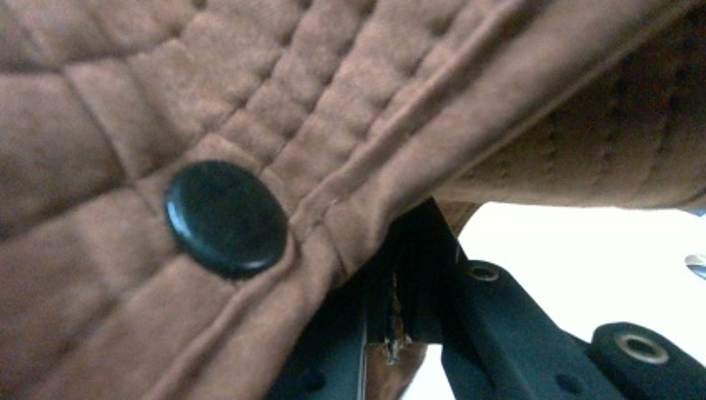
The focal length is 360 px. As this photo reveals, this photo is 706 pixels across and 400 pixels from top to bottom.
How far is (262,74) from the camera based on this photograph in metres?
0.06

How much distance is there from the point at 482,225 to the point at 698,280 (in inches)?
8.32

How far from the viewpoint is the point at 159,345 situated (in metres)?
0.05

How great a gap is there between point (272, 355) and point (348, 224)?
25mm

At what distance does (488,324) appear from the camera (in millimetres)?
60

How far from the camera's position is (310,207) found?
0.07m

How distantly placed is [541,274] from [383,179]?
0.39 meters

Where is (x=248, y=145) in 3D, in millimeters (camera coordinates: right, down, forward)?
(-18, -9, 63)

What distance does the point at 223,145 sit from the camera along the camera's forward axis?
0.202 ft

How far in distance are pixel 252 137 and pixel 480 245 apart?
0.41 m

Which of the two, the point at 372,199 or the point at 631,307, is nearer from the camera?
the point at 372,199

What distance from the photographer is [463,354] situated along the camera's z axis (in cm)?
6.9

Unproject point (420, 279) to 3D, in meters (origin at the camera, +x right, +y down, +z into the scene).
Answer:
(0.014, 0.017, 0.077)

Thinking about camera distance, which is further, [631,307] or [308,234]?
[631,307]

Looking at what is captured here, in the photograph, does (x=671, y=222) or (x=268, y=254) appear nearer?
(x=268, y=254)

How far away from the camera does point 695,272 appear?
36.7 centimetres

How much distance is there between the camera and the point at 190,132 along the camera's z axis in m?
0.06

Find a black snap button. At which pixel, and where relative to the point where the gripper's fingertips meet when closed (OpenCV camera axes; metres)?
[225, 219], offset (-0.029, -0.003, -0.056)
